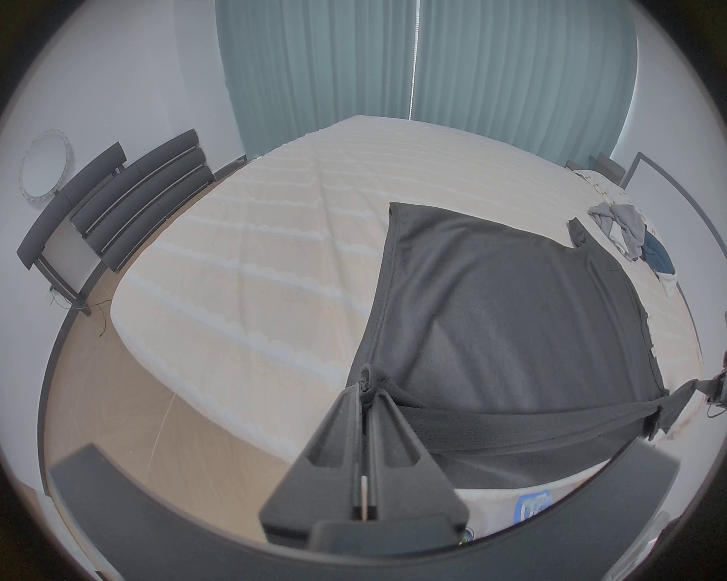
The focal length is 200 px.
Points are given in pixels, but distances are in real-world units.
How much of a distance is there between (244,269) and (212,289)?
0.047m

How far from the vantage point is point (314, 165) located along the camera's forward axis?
416mm

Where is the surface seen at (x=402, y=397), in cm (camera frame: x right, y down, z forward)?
(3.0, 8.1, 13.5)

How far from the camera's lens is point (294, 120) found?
132.2 cm

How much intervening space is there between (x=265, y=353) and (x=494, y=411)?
20.9 cm

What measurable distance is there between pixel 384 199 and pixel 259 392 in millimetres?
323

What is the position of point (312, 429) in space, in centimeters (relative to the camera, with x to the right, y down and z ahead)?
(-3.9, 11.1, 13.5)

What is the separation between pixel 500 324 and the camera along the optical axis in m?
0.178

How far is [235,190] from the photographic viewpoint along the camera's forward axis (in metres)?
0.357

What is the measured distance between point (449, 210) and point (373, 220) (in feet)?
0.400

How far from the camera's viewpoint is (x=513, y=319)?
18.2 cm

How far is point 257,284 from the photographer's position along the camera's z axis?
0.693ft

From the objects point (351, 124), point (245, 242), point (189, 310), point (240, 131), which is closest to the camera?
point (189, 310)

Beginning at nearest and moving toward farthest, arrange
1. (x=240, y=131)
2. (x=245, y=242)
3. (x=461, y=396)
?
(x=461, y=396) < (x=245, y=242) < (x=240, y=131)

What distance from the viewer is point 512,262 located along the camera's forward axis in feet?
0.765

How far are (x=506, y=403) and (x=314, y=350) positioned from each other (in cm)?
17.8

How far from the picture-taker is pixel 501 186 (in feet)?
1.284

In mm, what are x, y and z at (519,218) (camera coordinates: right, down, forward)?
(310, -142, 309)

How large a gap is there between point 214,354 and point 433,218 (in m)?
0.322

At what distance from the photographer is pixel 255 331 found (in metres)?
0.178

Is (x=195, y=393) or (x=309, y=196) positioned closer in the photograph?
(x=195, y=393)

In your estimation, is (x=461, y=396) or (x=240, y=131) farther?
(x=240, y=131)

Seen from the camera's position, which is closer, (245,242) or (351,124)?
(245,242)
